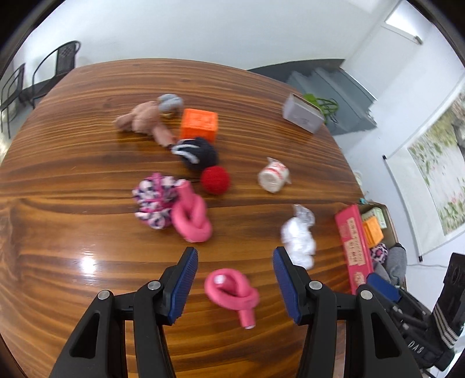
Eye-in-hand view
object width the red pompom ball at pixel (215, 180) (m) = 0.038
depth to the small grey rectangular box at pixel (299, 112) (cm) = 41.6
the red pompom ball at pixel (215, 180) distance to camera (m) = 0.235
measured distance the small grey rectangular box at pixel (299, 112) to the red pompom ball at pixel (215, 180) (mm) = 346
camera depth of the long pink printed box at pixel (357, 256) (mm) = 263
